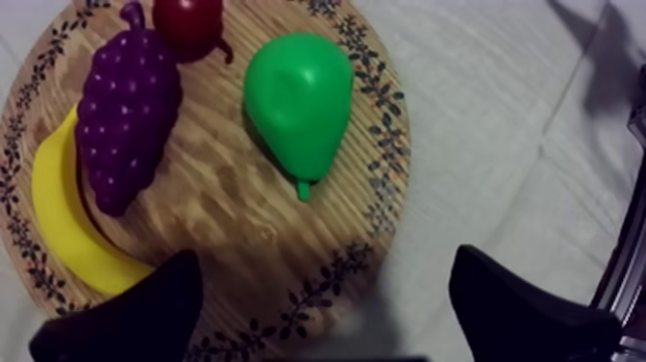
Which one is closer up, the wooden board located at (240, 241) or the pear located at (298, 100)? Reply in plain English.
The pear is nearer.
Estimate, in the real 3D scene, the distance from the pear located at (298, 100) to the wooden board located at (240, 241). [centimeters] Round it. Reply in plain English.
I'd say 10 cm.
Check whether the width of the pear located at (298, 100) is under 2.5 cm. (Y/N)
N
